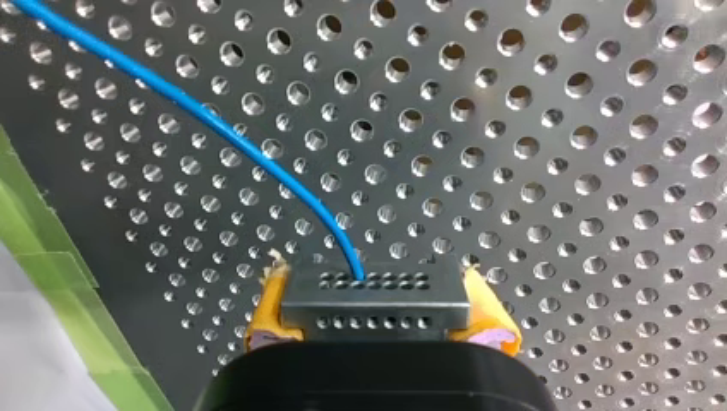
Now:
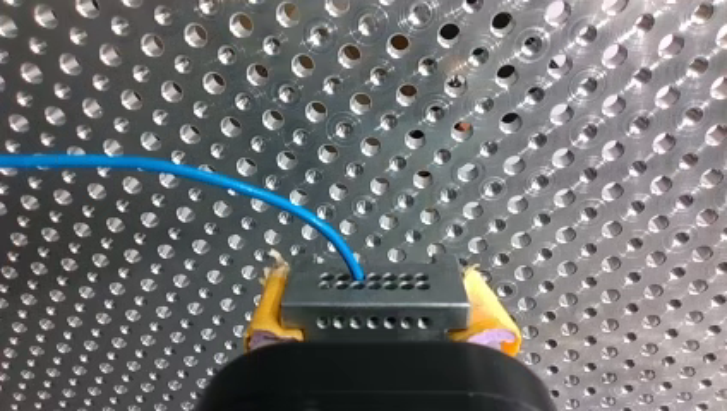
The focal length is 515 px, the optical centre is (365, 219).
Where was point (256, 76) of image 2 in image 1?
out of view
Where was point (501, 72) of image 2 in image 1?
out of view
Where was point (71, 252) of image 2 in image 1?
[338, 164]
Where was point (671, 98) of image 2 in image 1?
out of view
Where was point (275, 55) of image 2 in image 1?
out of view
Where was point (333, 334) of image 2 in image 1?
moved
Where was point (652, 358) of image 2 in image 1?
out of view
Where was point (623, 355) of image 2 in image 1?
out of view
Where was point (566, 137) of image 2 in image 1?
out of view
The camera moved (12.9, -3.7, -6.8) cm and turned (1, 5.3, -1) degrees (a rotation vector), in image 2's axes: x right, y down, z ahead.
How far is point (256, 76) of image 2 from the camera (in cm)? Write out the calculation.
Same point in image 1: out of view, so can't triangulate
Estimated depth ≈ 22.1 cm
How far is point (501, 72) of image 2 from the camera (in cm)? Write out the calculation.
Same point in image 1: out of view, so can't triangulate
Estimated depth ≈ 20.9 cm
